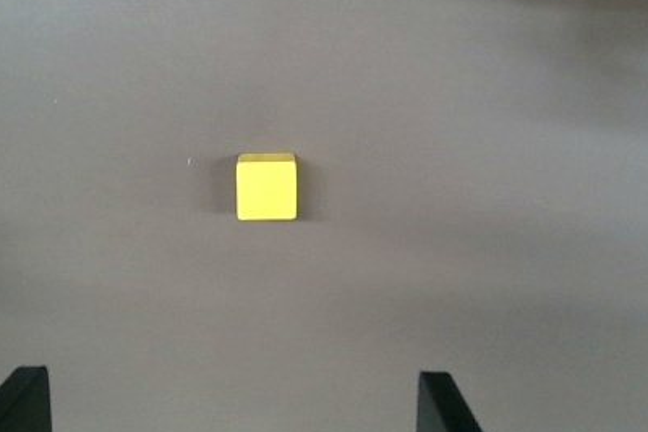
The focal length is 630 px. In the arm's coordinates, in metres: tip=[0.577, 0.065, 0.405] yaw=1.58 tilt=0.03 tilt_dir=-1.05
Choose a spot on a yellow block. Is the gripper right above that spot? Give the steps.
Yellow block: at (268, 177)
Where the gripper would land: (274, 175)
Offset right in the picture ≈ -0.005 m
Offset up in the picture ≈ -0.001 m
Picture right, in the arm's axes = (cos(yaw), sin(yaw)) = (cos(1.58), sin(1.58)) = (-0.009, 1.000)
Picture up, in the arm's axes = (-sin(yaw), cos(yaw)) = (-1.000, -0.009)
Move = offset right × picture right + offset up × picture up = -0.005 × (-0.009, 1.000) + (-0.001) × (-1.000, -0.009) = (0.001, -0.005) m
Goal = tip + move = (0.577, 0.065) + (0.001, -0.005) = (0.578, 0.060) m
Length of the move = √(0.001² + (-0.005)²) = 0.005 m
Lined up (within 0.02 m)? 0.005 < 0.02, so yes
